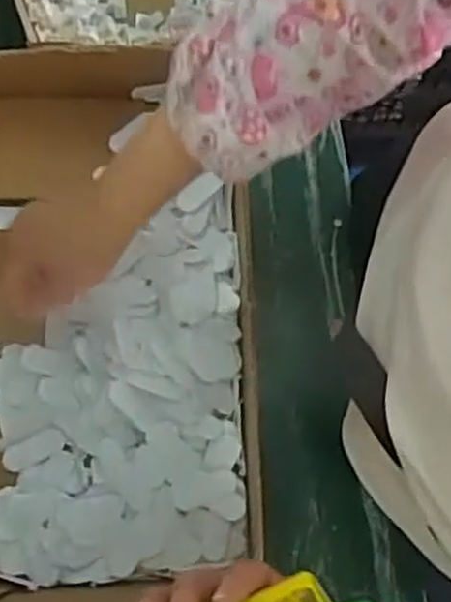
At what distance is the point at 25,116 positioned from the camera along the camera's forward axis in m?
0.656

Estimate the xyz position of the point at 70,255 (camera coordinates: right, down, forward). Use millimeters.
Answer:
(-103, -29, 503)

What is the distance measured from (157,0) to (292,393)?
0.377 meters

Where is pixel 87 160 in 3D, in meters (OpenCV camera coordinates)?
(-0.117, -0.118, 0.645)

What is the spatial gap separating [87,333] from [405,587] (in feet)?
1.064

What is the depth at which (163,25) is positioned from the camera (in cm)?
68.0

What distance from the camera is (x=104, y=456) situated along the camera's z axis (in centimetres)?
57.3

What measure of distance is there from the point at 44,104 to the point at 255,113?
29.2 centimetres

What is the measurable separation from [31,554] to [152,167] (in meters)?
0.289

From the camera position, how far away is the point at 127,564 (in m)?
0.548

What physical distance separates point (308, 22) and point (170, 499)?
13.35 inches

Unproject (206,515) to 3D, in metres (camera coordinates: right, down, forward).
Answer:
(-0.014, 0.158, 0.555)

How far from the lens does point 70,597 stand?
1.709ft

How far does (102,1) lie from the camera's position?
27.09 inches

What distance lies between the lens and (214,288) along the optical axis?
60.0 cm

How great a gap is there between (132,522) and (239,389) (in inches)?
5.02

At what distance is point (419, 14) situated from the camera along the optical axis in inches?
15.26

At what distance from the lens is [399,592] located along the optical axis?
1.955 ft
